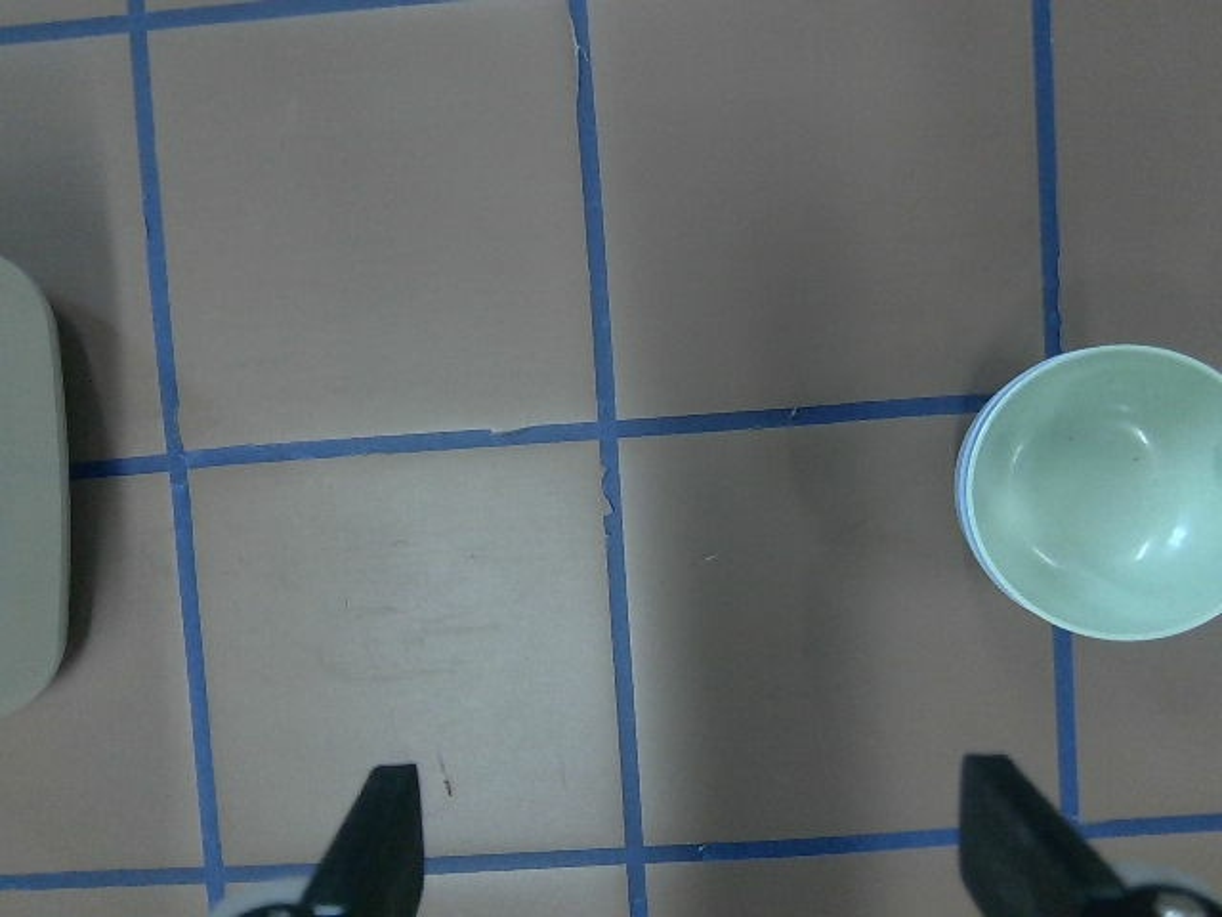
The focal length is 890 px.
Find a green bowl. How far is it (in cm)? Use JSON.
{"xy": [1089, 476], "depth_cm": 46.8}
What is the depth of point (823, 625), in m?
0.485
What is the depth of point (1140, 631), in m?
0.412
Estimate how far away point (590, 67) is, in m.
0.471
